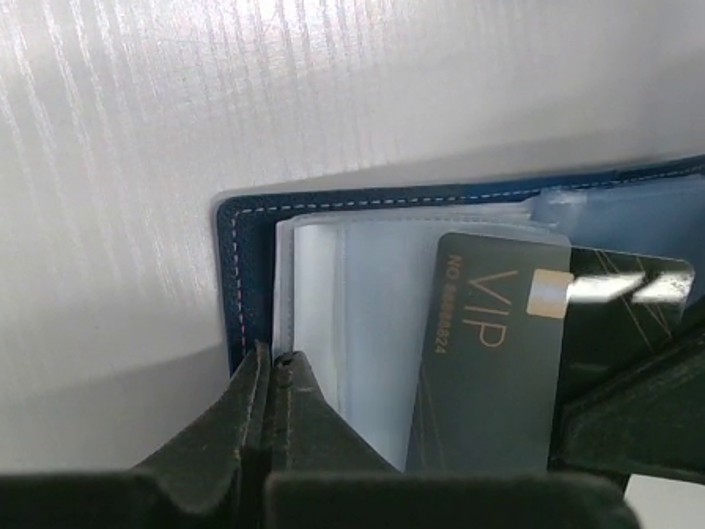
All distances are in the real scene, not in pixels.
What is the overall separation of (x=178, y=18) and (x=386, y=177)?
0.199 feet

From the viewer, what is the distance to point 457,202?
16.2 cm

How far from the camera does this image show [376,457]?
83 mm

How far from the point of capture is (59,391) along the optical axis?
0.427 ft

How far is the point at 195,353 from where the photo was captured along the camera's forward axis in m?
0.14

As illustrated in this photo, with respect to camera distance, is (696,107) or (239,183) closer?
(239,183)

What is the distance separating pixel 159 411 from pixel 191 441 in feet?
0.20

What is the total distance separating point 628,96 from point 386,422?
11.9cm

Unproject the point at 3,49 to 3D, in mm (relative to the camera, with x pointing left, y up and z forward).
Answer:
(67, 41, 114)

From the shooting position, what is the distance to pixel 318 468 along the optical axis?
7.7cm

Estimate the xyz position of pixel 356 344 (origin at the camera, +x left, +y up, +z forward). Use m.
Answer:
(-0.001, -0.019, 0.150)

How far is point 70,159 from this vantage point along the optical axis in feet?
0.40

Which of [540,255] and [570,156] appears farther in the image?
[570,156]

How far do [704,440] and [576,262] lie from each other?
0.05 metres

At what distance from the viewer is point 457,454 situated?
0.15m

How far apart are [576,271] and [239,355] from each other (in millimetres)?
80

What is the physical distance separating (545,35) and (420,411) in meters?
0.10

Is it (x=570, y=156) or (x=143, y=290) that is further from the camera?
(x=570, y=156)

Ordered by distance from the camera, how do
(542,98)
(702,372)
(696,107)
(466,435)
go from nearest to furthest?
(702,372) → (466,435) → (542,98) → (696,107)

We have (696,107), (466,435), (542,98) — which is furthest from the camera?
(696,107)

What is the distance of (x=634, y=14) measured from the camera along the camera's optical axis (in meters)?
0.18

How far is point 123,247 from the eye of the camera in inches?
5.16

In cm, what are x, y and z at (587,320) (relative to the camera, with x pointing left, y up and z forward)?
(-5.3, -1.3, 14.2)
